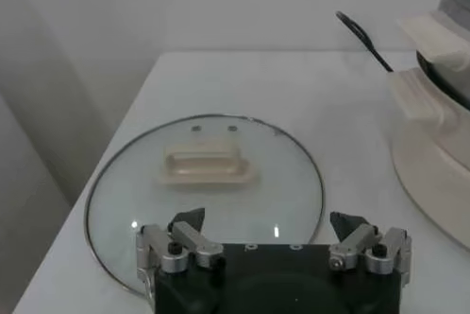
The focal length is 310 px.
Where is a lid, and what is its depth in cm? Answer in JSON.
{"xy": [219, 163], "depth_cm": 35.1}
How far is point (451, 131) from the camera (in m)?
0.277
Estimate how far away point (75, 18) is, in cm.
61.2
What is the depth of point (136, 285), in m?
0.288
